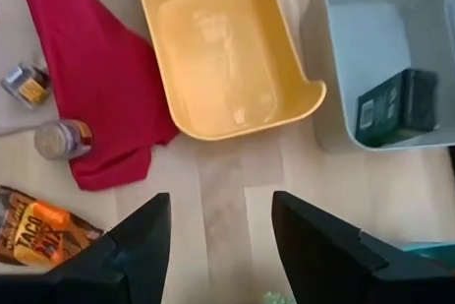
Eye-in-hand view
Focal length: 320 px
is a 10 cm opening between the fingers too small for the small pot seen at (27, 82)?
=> No
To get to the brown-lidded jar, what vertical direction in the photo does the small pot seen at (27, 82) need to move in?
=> Down
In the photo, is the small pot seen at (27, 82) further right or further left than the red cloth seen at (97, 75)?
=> Left
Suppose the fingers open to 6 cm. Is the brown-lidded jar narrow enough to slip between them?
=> Yes
